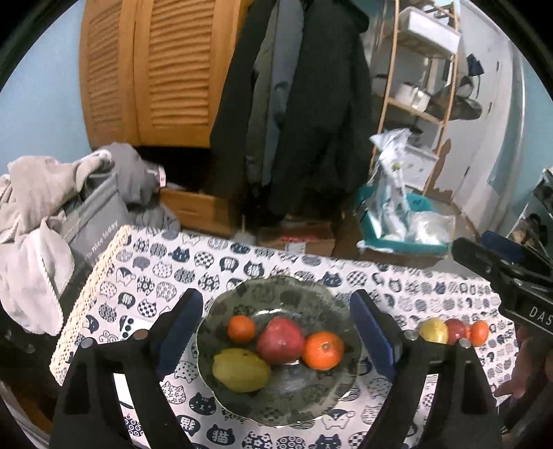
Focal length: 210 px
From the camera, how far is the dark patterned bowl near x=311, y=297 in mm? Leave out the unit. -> 370
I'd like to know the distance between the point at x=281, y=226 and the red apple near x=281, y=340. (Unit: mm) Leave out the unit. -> 644
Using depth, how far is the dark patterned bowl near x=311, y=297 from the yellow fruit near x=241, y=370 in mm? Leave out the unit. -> 188
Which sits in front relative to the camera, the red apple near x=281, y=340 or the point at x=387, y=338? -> point at x=387, y=338
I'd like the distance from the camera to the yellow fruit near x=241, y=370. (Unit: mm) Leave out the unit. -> 227
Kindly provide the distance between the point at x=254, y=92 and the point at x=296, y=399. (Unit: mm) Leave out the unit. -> 644
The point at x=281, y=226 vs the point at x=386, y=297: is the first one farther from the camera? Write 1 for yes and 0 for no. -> 1
